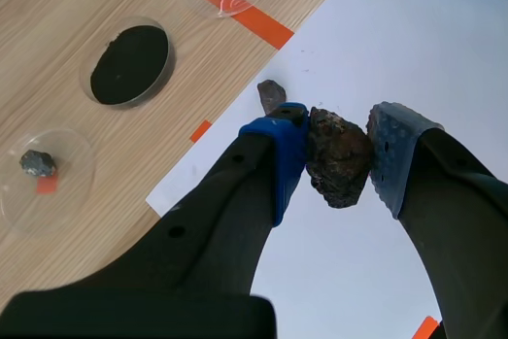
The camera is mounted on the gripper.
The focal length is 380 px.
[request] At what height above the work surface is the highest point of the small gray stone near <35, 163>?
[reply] 2.2 cm.
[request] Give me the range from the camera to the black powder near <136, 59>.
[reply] 34.1 cm.
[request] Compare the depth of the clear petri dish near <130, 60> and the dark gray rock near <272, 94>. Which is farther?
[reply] The clear petri dish.
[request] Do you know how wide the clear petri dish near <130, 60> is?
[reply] 9.5 cm.
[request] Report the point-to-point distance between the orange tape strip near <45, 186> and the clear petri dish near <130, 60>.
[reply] 12.8 cm.
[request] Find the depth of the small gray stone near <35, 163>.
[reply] 30.5 cm.
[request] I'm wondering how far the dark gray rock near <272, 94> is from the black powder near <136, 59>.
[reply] 14.4 cm.
